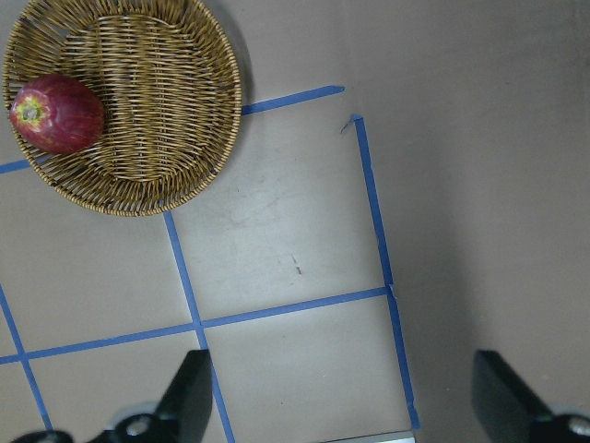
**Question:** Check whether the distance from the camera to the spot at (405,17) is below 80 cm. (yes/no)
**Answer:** Yes.

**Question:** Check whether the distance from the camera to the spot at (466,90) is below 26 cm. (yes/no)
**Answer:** No.

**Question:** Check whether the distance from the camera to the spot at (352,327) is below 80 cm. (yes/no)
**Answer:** Yes.

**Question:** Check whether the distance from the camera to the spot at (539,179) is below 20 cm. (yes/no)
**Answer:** No.

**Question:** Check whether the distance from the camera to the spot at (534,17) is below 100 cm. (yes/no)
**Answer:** Yes.

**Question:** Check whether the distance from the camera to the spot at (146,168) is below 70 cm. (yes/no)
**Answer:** Yes.

